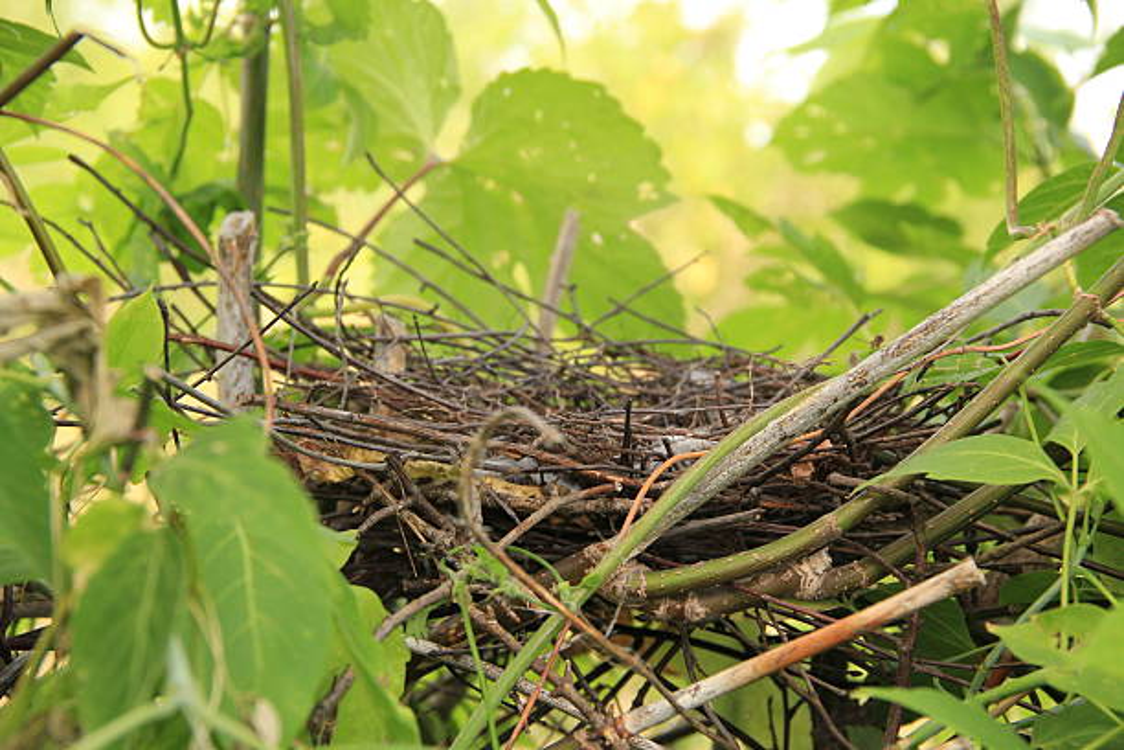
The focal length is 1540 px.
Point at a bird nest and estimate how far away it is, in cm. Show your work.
Pixel: (577, 489)
Endpoints: (197, 340), (908, 534)
Span in the image = √((908 - 197)² + (534 - 340)²) = 737 px
Real span ≈ 27.9 cm
Distance from the camera = focal length · real span / span in the image = 1540 · 27.9 / 737 = 58.3 cm
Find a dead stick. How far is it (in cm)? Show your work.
Pixel: (809, 644)
Endpoints: (621, 725), (977, 570)
Span in the image = √((977 - 621)² + (725 - 570)²) = 388 px
Real span ≈ 11.9 cm
Distance from the camera = focal length · real span / span in the image = 1540 · 11.9 / 388 = 47.2 cm
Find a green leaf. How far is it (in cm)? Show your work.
Pixel: (256, 565)
Endpoints: (215, 429), (296, 730)
Span in the image = √((296 - 215)² + (730 - 429)²) = 312 px
Real span ≈ 7.8 cm
Distance from the camera = focal length · real span / span in the image = 1540 · 7.8 / 312 = 38.5 cm
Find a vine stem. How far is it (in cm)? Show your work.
Pixel: (891, 486)
Endpoints: (689, 618), (1123, 284)
Span in the image = √((1123 - 689)² + (618 - 284)²) = 548 px
Real span ≈ 19.0 cm
Distance from the camera = focal length · real span / span in the image = 1540 · 19.0 / 548 = 53.4 cm
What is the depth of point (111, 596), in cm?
38.3
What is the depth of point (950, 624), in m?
0.57
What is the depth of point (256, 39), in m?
0.77
